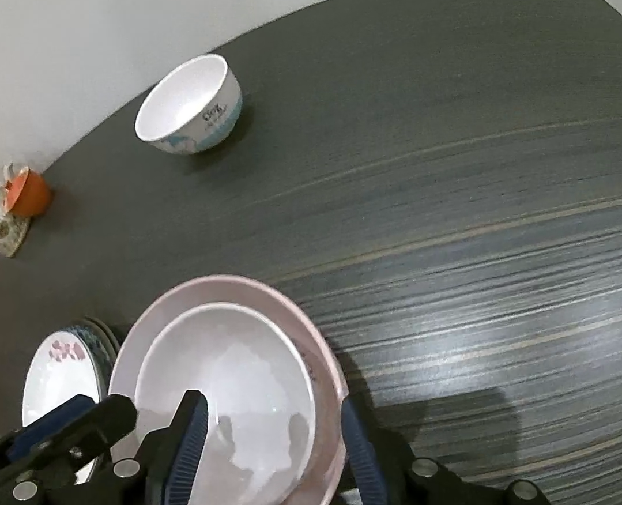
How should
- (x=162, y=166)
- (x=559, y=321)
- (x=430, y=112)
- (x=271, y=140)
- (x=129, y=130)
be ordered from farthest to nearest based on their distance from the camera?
(x=129, y=130) → (x=162, y=166) → (x=271, y=140) → (x=430, y=112) → (x=559, y=321)

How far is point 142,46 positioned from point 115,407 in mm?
492

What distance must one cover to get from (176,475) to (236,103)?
0.315 metres

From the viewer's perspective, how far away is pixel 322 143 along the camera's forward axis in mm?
297

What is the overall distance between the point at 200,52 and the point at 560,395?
22.09 inches

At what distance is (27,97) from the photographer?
41.2cm

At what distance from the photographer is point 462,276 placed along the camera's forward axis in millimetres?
214

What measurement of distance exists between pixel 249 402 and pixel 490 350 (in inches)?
5.76

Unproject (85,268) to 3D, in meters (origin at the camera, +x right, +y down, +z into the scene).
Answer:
(-0.272, 0.011, 0.371)

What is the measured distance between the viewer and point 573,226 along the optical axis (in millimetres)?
195

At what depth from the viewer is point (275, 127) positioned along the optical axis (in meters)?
0.325

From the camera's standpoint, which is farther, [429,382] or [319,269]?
[319,269]

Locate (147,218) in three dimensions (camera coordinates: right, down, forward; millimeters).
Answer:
(-172, -40, 351)

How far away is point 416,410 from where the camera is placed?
19.3 cm

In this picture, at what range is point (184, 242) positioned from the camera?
0.314 metres

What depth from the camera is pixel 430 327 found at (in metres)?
0.209

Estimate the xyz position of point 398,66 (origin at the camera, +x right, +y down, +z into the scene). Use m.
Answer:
(0.087, -0.180, 0.302)

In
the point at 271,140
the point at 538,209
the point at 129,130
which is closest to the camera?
the point at 538,209

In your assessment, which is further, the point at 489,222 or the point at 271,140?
the point at 271,140

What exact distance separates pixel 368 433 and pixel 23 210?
0.627 m

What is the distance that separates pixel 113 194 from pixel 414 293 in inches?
14.85

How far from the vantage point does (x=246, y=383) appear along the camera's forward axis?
18.8cm
